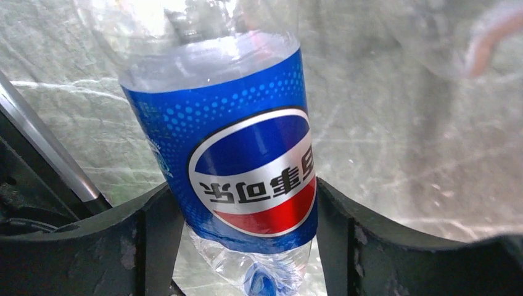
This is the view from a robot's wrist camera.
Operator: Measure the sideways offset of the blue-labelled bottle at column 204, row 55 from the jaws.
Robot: 1.1 centimeters to the left.
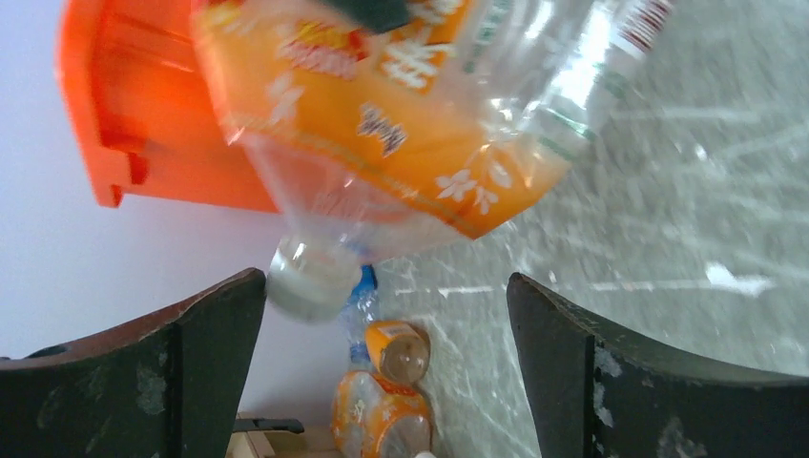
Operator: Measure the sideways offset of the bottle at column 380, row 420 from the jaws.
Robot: 1.9 centimeters to the left.
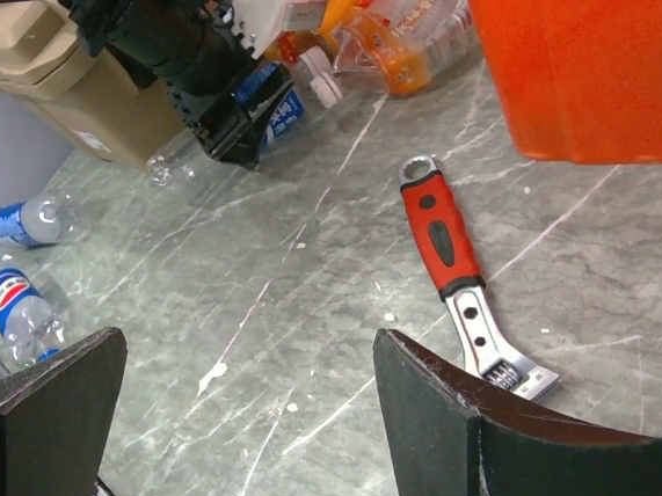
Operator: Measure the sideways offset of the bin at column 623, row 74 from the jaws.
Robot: 19.6 centimeters to the right.
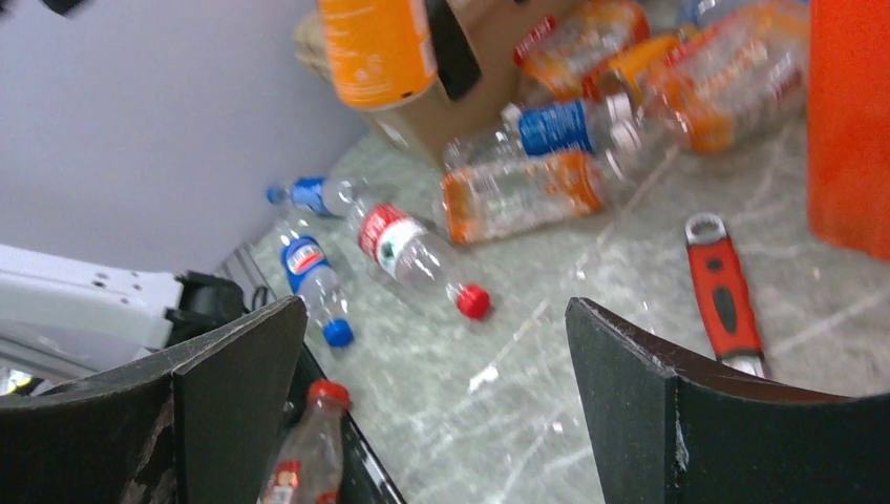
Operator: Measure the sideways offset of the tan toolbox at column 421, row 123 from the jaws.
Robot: 3.3 centimeters to the left.
